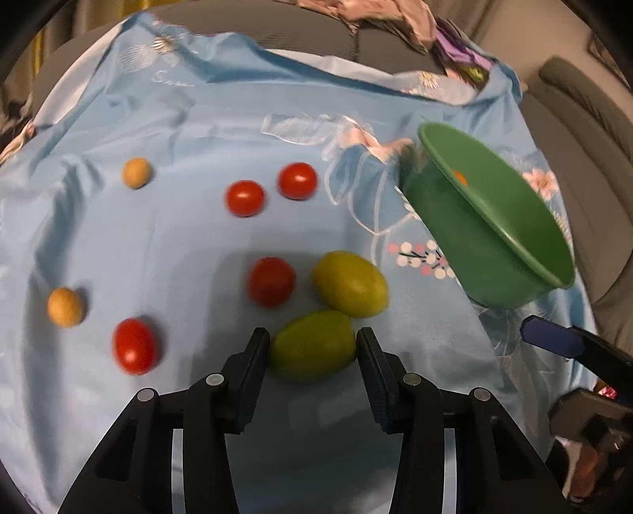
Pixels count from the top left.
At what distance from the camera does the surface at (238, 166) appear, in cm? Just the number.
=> 19.4
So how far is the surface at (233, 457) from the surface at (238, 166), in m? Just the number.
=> 0.214
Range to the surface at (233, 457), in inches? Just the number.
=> 3.5
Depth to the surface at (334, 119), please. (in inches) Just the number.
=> 8.8
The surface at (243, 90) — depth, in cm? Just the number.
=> 30.0
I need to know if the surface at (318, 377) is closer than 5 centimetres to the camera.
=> nope
